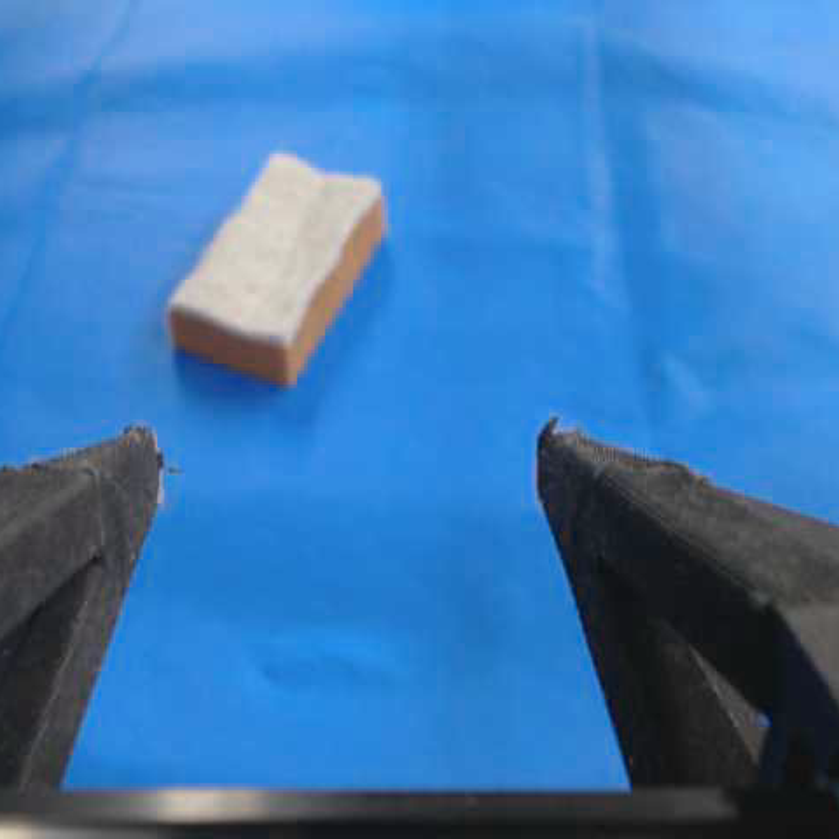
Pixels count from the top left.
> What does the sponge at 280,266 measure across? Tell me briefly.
Close to 6.1cm.
